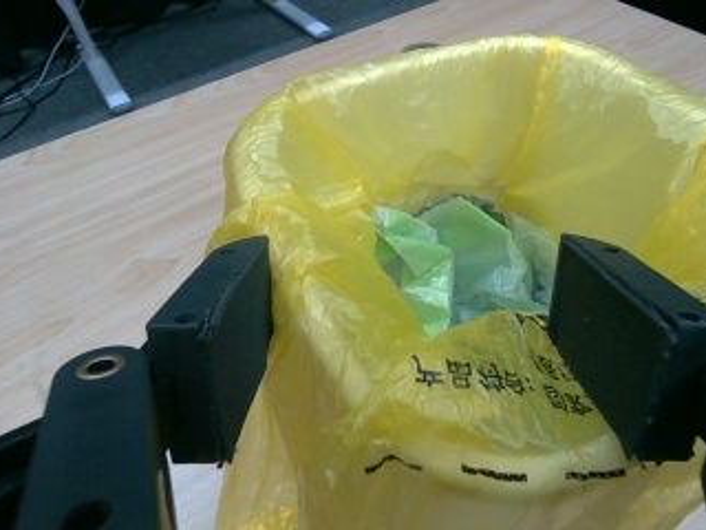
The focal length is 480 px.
Depth of point (144, 111) minus depth of point (667, 387)? Roughly is fine.
Answer: Approx. 35 cm
Which is nearer to the camera, would you say: point (87, 27) or point (193, 367)?
Answer: Point (193, 367)
Please tell me the depth of point (230, 60) as seen from the camera. Roughly is fine.
Answer: Approx. 174 cm
For this image, determine the depth of point (107, 23). Roughly is fine.
Answer: Approx. 184 cm
If I drew a straight line from point (87, 27) to point (667, 387), how long would it be? Roughly is fine.
Answer: Approx. 216 cm
Checking: how far is point (148, 266) from my camera right now? Roughly is fine.
Answer: Approx. 31 cm
